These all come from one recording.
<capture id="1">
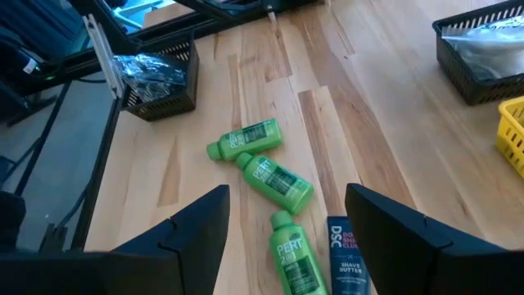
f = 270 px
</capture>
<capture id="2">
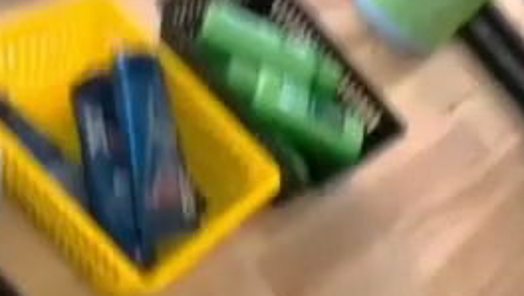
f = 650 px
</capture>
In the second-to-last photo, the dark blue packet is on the right.
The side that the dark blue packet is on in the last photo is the left.
